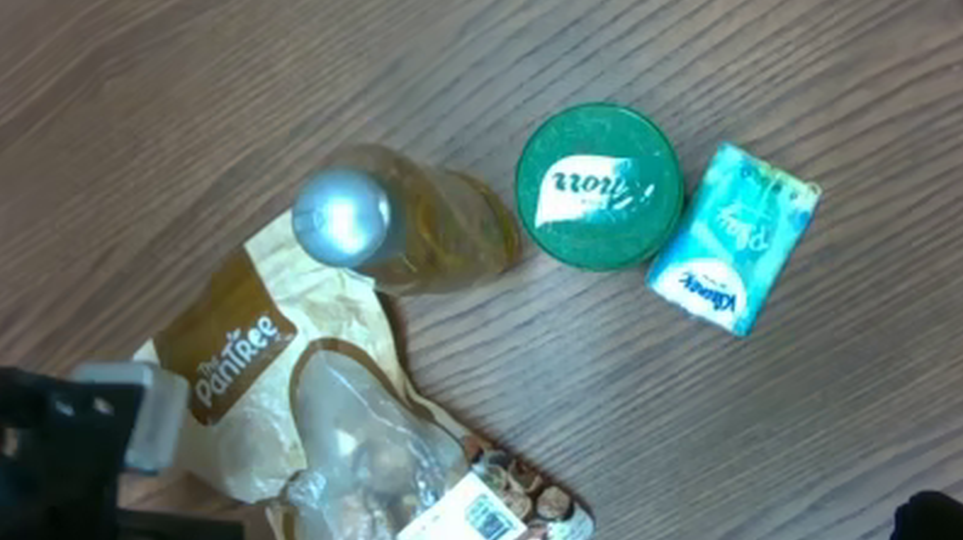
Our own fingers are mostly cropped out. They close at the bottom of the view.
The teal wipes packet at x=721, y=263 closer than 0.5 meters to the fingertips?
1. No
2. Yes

2. Yes

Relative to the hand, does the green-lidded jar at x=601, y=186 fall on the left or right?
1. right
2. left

1. right

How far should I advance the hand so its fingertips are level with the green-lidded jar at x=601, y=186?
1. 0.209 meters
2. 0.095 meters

1. 0.209 meters

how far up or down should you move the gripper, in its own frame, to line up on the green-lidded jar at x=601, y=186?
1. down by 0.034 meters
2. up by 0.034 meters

1. down by 0.034 meters

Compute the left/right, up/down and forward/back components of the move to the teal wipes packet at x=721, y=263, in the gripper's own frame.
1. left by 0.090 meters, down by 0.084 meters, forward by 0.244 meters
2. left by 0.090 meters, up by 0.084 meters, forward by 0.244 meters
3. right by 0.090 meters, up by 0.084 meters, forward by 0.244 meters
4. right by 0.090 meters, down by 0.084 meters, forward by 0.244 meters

4. right by 0.090 meters, down by 0.084 meters, forward by 0.244 meters

